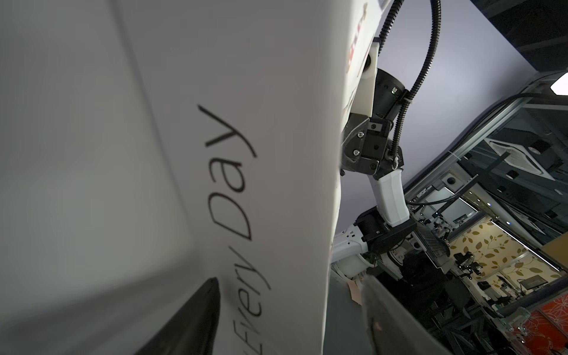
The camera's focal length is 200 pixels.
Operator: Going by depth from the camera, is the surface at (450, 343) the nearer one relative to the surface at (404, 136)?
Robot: no
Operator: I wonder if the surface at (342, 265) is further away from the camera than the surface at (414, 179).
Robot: yes
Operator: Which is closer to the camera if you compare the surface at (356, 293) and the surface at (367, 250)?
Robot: surface at (367, 250)
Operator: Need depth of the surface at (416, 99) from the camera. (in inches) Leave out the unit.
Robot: 25.5
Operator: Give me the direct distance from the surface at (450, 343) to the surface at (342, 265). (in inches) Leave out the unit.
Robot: 112.4
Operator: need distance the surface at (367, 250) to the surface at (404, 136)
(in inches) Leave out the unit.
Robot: 16.0
